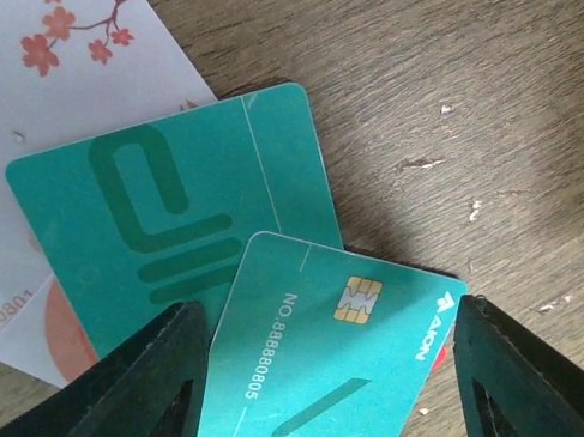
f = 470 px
gripper approach distance the teal credit card @ 330,338 ... 0.007 metres
the teal credit card @ 330,338 in-plane gripper correction ... Left: 0.000 metres / down: 0.010 metres
